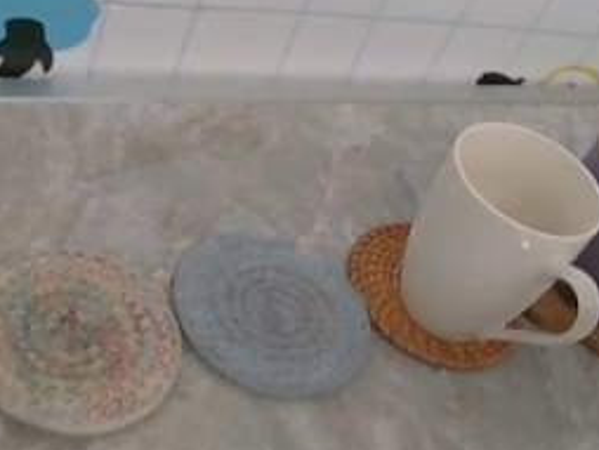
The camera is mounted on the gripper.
How broad is the cup @ x=479, y=236? Use cm. Tell me briefly.
Answer: About 8.9 centimetres across.
open gripper how much for the grey coaster? Use cm. Answer in a sentence.
Answer: My estimate is 10.8 centimetres.
how far is the grey coaster @ x=270, y=314 from the cup @ x=479, y=236 in real life
Use cm. Tell me briefly.
Answer: Roughly 11.6 centimetres.
